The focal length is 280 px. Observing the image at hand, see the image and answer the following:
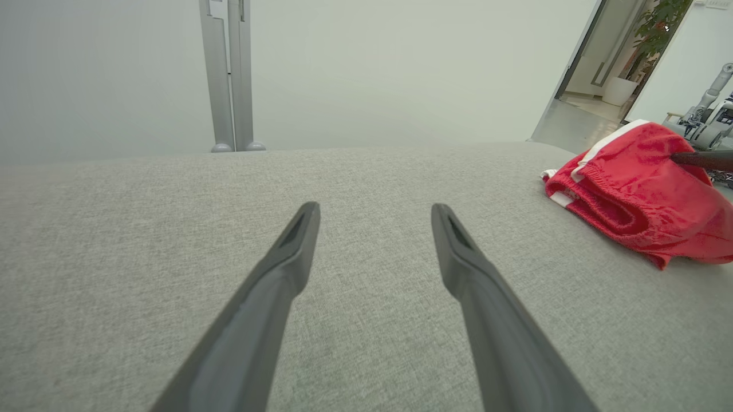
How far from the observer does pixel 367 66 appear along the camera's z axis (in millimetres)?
602

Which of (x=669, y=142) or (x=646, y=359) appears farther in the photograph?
(x=669, y=142)

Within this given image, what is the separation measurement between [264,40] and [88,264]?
476 millimetres

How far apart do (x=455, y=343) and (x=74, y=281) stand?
199 millimetres

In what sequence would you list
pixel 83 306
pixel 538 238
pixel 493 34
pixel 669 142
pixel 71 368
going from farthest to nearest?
pixel 493 34
pixel 669 142
pixel 538 238
pixel 83 306
pixel 71 368

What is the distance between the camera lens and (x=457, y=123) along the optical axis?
0.811m

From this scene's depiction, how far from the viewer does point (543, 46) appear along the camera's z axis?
789 millimetres

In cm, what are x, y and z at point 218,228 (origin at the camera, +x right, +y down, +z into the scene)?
(-9.8, 2.1, 18.4)

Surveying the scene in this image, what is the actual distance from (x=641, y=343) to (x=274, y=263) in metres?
0.236

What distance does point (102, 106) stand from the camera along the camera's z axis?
446 mm

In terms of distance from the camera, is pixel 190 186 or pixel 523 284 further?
pixel 190 186

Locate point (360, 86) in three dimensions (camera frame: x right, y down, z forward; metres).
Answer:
(-0.012, -0.246, 0.620)

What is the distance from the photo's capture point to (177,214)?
0.188 metres

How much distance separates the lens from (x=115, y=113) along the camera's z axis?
459 mm

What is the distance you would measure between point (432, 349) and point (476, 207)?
0.161 meters

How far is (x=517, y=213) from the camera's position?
27.4 cm

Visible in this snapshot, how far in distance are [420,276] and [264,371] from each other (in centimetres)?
13.2

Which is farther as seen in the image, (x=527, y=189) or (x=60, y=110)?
(x=60, y=110)

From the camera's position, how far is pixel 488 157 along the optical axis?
40.9 cm

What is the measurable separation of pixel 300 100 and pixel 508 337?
59.6 cm

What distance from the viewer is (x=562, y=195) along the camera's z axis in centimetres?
31.0

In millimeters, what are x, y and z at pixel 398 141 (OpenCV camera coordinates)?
(87, -150, 755)

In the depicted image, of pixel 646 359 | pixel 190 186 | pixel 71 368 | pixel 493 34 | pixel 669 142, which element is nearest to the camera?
pixel 71 368
